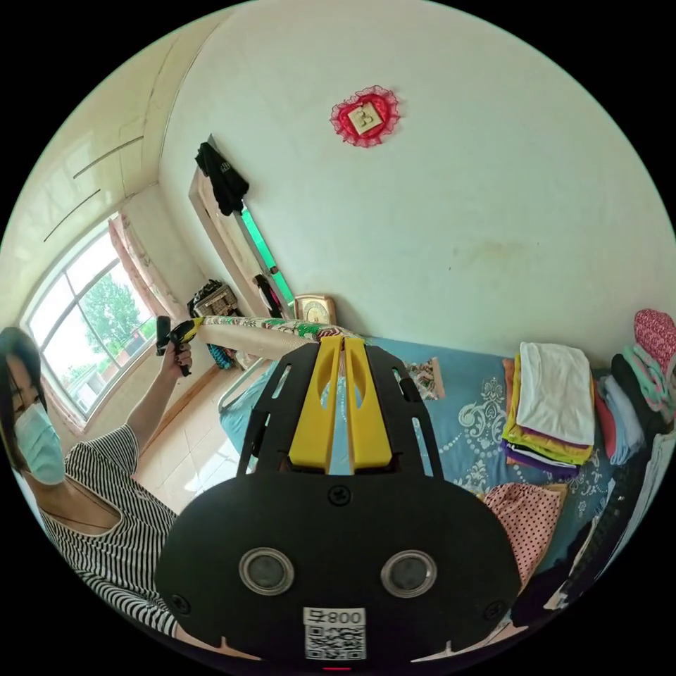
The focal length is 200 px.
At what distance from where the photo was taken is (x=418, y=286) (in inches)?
30.80

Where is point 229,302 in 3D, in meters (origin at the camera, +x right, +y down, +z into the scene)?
(-1.343, -0.495, 2.136)

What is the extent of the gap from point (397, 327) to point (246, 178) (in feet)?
4.166

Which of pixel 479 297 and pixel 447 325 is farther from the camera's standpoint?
pixel 447 325

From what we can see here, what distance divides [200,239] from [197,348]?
163.0 centimetres

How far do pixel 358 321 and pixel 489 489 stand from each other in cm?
102.7

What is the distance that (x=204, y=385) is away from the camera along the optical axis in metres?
2.693

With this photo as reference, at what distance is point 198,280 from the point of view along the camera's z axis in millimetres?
2410

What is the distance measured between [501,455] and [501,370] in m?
0.368

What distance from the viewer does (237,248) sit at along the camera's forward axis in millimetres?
1448

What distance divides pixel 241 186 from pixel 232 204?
0.129 meters

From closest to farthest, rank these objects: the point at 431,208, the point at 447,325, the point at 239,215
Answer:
the point at 431,208, the point at 447,325, the point at 239,215

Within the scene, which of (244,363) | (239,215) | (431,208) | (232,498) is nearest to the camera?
(232,498)

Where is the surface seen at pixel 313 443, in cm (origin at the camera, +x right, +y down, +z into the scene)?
(-0.9, 3.5, 6.3)

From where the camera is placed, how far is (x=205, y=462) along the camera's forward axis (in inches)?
62.09

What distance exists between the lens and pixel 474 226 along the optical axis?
488 mm

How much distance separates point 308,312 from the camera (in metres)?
1.315

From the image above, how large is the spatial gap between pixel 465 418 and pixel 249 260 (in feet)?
5.240

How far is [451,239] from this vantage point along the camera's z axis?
0.573 m

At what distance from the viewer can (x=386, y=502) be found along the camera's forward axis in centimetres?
4.2

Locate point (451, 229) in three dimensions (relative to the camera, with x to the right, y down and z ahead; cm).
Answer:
(38.0, -39.0, 54.7)

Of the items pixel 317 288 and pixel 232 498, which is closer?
pixel 232 498

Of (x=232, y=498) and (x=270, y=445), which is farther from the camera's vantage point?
(x=270, y=445)
